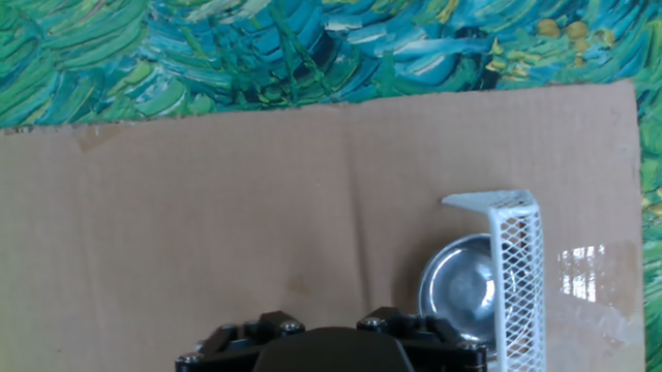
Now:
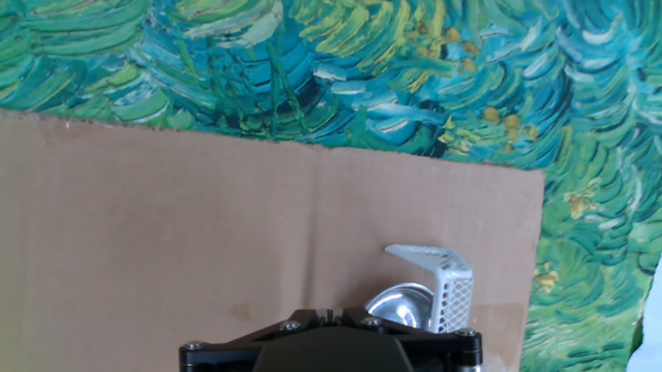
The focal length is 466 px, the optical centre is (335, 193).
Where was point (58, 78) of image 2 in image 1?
[82, 88]
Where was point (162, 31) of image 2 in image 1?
[165, 22]
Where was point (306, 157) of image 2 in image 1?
[333, 117]
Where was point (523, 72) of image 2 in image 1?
out of view
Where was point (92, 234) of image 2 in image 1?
[139, 227]
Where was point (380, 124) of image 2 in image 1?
[411, 66]
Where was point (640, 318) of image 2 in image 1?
out of view
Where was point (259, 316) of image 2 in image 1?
[315, 288]
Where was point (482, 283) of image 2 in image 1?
[573, 223]
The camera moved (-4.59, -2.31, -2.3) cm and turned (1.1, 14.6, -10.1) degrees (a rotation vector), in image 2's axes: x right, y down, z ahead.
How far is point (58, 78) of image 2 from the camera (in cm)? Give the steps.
Same point in image 1: (82, 88)
Lens distortion: small
With the camera's turn undone = (82, 88) rotated by (-1.1, -14.6, 10.1) degrees = (-70, 15)
Parallax in x = -70 - 58 = -128 px
Pixels from centre = -70 - 335 = -405 px
Depth = (focal length * move right - pixels from centre * move ahead) / parallax = (466 * (-4.59) - (-405) * (-2.3)) / (-128) = (-2138.94 - 931.5) / (-128) = -3070.44 / (-128) = 24.0 cm
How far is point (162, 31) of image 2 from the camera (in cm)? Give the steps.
Same point in image 1: (165, 22)
Lens distortion: small
With the camera's turn undone = (165, 22) rotated by (-1.1, -14.6, 10.1) degrees = (54, -31)
Parallax in x = 54 - 162 = -108 px
Pixels from centre = 54 - 335 = -281 px
Depth = (focal length * move right - pixels from centre * move ahead) / parallax = (466 * (-4.59) - (-281) * (-2.3)) / (-108) = (-2138.94 - 646.3) / (-108) = -2785.24 / (-108) = 25.8 cm
